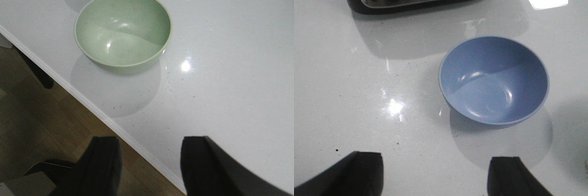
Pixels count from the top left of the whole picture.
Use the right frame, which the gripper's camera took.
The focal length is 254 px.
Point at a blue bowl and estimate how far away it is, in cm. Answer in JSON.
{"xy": [494, 78], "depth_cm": 37.0}
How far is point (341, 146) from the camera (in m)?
0.332
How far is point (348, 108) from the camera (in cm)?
35.7
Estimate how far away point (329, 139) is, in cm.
33.6
